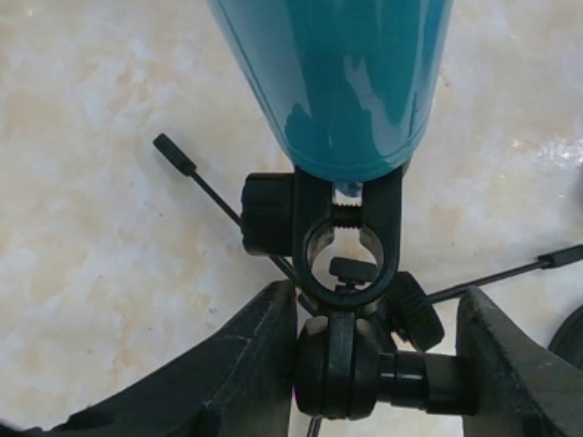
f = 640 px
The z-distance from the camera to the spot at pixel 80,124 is 329 millimetres.
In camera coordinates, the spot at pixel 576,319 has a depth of 297 millimetres.
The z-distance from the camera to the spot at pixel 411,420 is 304 millimetres.
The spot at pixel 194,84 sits 327 millimetres from the camera.
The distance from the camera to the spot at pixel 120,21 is 333 millimetres.
